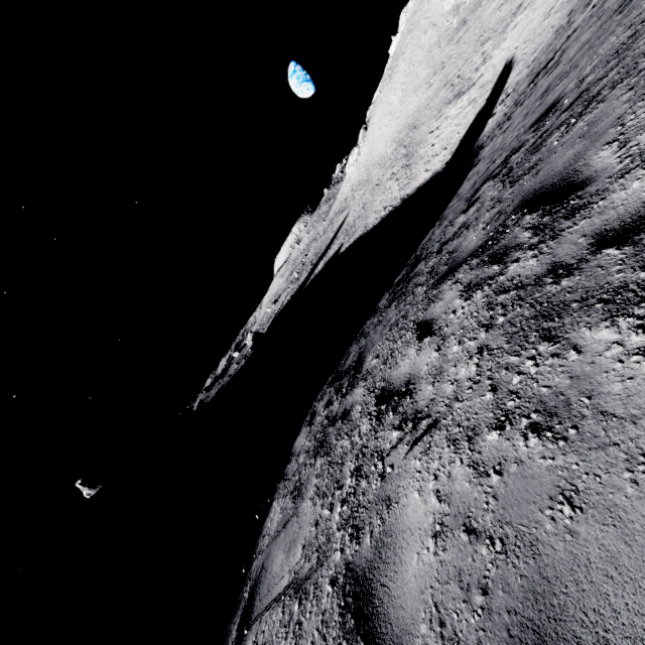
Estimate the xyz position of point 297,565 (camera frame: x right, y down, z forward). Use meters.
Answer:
(-0.27, 2.64, 3.49)

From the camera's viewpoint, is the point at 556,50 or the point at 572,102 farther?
the point at 556,50

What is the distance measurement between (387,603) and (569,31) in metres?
19.7

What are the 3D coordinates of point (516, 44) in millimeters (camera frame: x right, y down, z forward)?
(15011, -21483, 24953)

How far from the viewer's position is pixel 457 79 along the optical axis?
36.2 meters

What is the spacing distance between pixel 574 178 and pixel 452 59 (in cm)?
5294

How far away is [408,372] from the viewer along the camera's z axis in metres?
3.92

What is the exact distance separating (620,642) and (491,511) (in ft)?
2.30

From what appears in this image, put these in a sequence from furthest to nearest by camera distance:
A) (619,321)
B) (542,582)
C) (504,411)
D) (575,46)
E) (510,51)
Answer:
(510,51) → (575,46) → (504,411) → (619,321) → (542,582)

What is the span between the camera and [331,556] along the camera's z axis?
3.02 metres

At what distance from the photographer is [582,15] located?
12.3m

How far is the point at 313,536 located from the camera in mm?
3586

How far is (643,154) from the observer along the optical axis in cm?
238

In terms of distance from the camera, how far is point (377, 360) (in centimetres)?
545

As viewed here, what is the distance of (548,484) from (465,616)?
29.6 inches

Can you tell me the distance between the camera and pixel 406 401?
138 inches

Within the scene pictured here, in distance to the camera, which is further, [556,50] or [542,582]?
[556,50]

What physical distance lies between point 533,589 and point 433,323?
301 cm

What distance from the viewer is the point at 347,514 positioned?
3.22 metres

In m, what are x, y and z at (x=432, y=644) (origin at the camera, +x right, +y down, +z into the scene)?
(0.55, 1.60, 1.61)

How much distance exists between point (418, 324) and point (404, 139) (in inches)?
2114

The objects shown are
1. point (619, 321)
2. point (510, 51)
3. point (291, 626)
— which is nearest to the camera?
point (619, 321)

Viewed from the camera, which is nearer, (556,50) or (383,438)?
(383,438)
